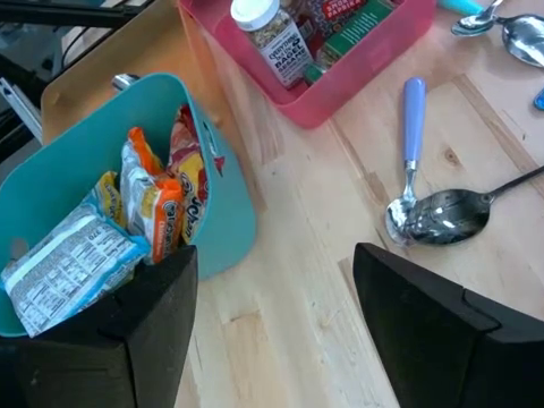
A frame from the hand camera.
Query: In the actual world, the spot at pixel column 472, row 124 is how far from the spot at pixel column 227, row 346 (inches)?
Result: I'd say 11.9 in.
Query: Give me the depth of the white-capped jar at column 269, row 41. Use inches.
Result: Its depth is about 13.7 in.
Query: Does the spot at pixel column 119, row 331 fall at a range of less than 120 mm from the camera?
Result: yes
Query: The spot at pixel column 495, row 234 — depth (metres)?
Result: About 0.297 m.
